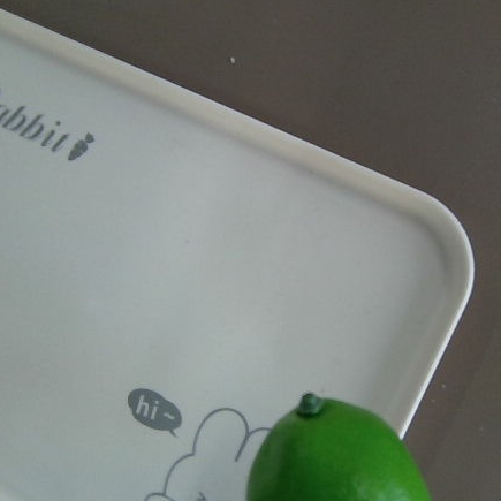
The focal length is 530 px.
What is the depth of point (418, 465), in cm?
22.8
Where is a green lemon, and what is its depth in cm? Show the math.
Position in the image: (333, 475)
Edge pixels: (252, 465), (415, 465)
Size in pixels = 415 − 252 = 163 px
True size ≈ 4.5 cm
Depth = focal length × true size ÷ size in pixels = 530 × 4.5 ÷ 163 = 14.6 cm
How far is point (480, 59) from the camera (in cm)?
23.2
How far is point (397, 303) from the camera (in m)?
0.23
